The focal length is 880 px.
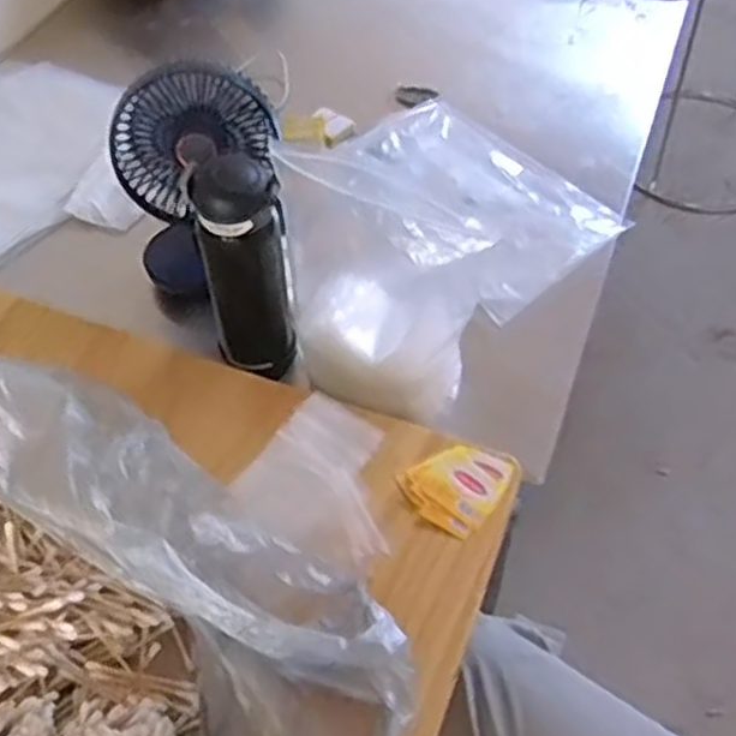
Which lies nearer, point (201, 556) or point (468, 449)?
point (201, 556)

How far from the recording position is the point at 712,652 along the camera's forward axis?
111.0cm

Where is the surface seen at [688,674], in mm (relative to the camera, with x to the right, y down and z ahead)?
(394, 374, 1098)

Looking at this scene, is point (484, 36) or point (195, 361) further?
point (484, 36)

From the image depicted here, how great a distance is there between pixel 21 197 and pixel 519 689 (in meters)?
0.690

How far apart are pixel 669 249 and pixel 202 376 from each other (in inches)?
42.45

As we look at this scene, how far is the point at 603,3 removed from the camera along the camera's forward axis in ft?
3.953

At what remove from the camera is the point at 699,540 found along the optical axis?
120.8 centimetres

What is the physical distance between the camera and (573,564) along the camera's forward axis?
3.782 feet

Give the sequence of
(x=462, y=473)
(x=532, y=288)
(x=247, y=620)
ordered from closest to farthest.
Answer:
(x=247, y=620) < (x=462, y=473) < (x=532, y=288)

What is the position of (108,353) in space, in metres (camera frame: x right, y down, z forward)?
(-0.224, -0.013, 0.773)

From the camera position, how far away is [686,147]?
5.679 ft

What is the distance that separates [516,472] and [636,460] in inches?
25.18

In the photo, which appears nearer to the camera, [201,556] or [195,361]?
[201,556]

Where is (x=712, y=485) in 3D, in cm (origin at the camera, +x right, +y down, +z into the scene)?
(49.6, 16.8, 127.0)

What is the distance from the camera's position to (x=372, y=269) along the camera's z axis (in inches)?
28.47

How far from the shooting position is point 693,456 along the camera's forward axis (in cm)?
129.9

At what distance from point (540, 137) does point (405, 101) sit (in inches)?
6.86

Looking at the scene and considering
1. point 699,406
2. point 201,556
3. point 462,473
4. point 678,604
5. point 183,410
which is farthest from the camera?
point 699,406

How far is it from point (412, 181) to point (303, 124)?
0.435 feet

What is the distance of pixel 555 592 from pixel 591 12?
791 mm

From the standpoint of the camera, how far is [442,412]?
79.3 cm

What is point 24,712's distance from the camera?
1.837ft
